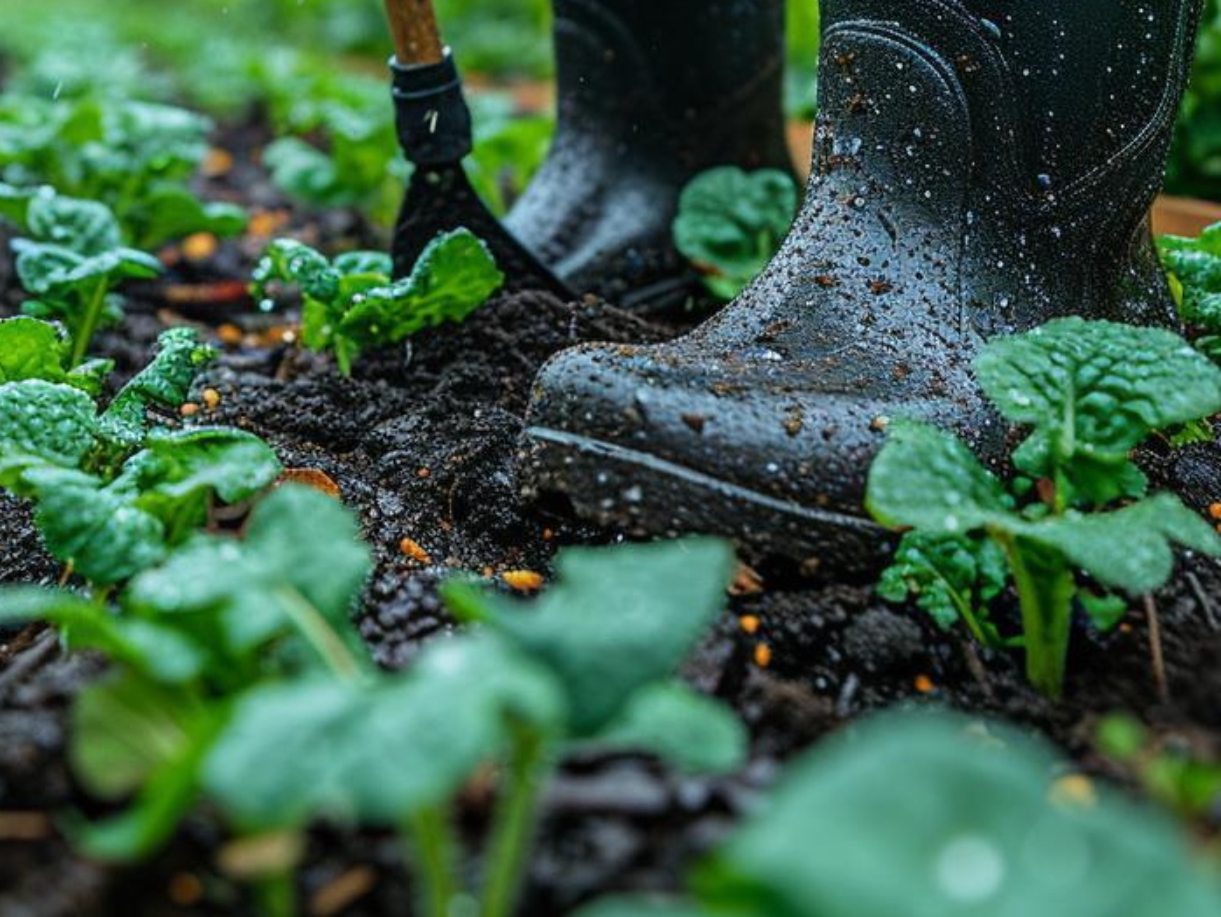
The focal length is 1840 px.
1. Looking at this photo, is the metal hoe head at [446, 177] farther from the camera than the boot sole at [700, 506]?
A. No
B. Yes
B
2. How far away from the viewer does the spot at pixel [912, 230] sit?
A. 634 mm
B. 248 mm
C. 397 mm
D. 1015 mm
A
3. Depth of the spot at pixel [912, 238] from the viewer?
A. 432 mm
B. 634 mm
B
4. How far does the camera sit from the spot at pixel [1008, 221]?
A. 321 mm
B. 635 mm
B
